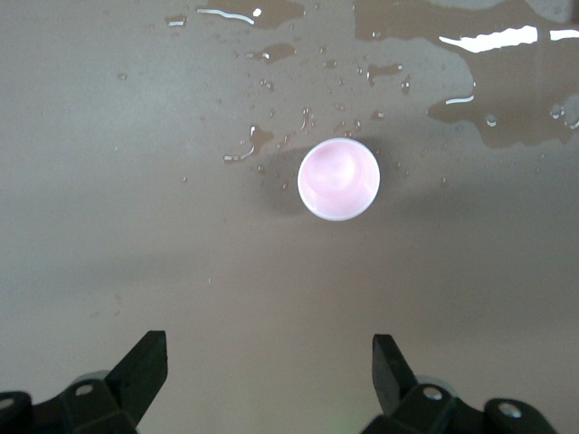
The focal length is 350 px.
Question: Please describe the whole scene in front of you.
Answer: I see a smooth, greyish surface with puddles and scattered droplets of liquid, mostly towards the top, where some of them reflect bright light. A round, pale pink object with a whitish rim lies a little above the middle. My two black gripper fingers, with visible screws, come in from the lower corners.

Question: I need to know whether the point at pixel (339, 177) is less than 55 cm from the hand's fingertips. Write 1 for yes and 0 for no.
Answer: 1

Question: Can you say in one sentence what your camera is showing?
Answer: A small, round, pale pink object sits on a wet, greyish surface, with two black gripper fingers reaching in from the bottom of the view.

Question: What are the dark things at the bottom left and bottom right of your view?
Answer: Black gripper fingers

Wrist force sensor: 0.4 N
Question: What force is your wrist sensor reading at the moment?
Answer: My wrist force sensor is reading 0.4 N.

